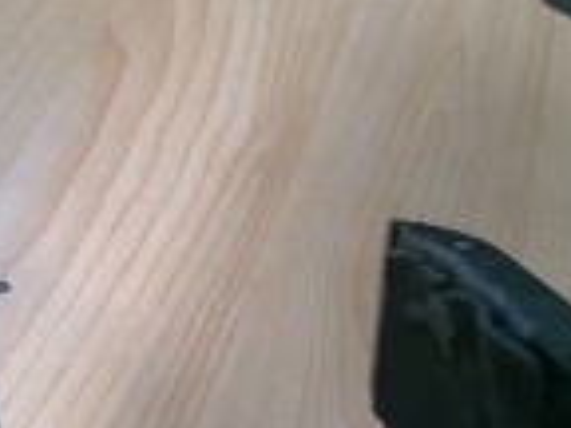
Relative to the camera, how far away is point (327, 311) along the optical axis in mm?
285

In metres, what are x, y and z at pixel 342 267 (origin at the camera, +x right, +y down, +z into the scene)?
(0.018, 0.018, 0.299)

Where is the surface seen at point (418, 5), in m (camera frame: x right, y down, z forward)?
(0.055, -0.091, 0.409)

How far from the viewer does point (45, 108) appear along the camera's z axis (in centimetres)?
28.2

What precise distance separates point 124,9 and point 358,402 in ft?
0.550

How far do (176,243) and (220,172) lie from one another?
3.7cm

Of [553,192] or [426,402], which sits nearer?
[426,402]

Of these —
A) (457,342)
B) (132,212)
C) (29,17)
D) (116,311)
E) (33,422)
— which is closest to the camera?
(457,342)

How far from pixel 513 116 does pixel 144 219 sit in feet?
0.603

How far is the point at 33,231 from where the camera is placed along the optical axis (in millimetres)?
253

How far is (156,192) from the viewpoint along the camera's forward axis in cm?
28.3

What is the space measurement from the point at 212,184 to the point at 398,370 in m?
0.195

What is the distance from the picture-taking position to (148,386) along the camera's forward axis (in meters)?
0.240

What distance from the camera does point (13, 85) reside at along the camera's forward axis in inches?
11.08

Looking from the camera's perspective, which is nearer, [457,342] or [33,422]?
[457,342]

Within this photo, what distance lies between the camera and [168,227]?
0.907ft

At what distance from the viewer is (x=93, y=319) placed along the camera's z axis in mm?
245

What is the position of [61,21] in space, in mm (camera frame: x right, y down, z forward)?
(-81, -70, 308)

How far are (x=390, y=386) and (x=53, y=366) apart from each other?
5.72 inches

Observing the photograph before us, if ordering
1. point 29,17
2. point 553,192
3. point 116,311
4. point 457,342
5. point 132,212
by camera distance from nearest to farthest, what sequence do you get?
point 457,342 → point 116,311 → point 132,212 → point 29,17 → point 553,192

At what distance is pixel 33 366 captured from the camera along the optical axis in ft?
0.747

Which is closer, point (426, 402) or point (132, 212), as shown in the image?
point (426, 402)

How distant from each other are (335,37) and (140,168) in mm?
121
